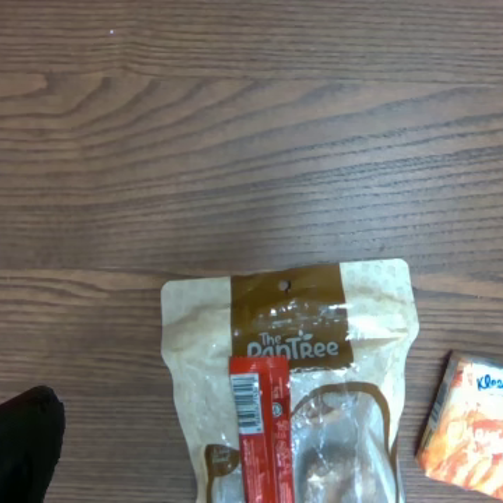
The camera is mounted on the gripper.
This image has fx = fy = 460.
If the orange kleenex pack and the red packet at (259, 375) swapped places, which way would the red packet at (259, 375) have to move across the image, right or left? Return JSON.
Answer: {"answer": "right"}
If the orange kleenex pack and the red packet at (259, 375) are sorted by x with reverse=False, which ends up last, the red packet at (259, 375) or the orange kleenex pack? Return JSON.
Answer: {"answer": "the orange kleenex pack"}
